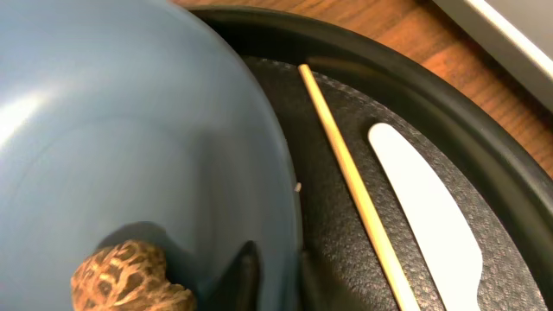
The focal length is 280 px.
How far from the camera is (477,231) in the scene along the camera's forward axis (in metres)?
0.119

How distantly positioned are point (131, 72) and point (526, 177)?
175mm

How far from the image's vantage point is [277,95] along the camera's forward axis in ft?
0.466

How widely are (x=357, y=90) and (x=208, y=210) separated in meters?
0.089

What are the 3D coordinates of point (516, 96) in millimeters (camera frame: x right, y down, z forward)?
(113, -28, 132)

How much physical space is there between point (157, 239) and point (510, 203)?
0.151 metres

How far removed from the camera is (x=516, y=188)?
113mm

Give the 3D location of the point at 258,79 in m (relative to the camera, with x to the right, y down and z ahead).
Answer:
(-0.010, -0.039, 0.144)

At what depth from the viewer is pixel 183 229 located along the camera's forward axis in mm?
123

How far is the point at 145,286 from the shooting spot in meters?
0.103

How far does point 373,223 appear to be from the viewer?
0.407 feet

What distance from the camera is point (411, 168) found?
0.410ft

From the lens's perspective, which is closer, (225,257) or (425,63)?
(225,257)

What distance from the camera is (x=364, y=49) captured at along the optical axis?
0.127 metres

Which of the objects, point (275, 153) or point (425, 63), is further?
point (425, 63)

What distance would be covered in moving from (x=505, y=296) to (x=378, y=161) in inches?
2.94
